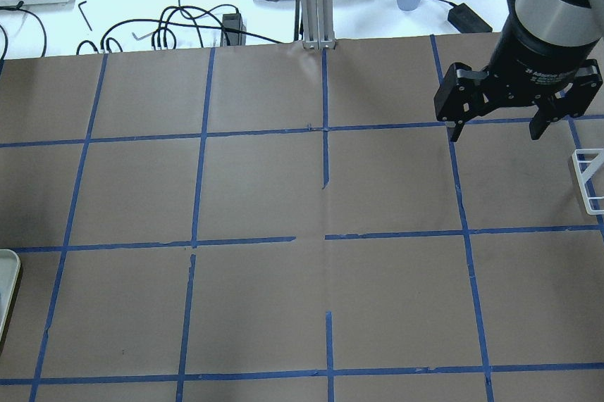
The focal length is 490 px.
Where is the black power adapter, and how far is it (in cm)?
(461, 16), 117.0 cm
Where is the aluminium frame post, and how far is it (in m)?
(318, 27), 1.010 m
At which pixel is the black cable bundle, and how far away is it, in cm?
(168, 22), 119.2 cm
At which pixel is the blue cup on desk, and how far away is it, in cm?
(405, 1), 119.5 cm
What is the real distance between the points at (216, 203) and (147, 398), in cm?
36.3
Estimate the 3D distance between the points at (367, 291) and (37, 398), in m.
0.57
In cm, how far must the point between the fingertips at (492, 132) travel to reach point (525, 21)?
17.8
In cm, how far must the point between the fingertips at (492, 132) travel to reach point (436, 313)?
35.1
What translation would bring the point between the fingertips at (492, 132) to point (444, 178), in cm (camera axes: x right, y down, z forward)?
3.8, 0.3, 35.9
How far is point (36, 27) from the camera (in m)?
1.26
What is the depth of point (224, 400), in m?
0.78
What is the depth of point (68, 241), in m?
0.91
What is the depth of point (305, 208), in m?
0.91
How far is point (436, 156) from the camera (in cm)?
94.3
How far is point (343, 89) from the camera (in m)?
1.02
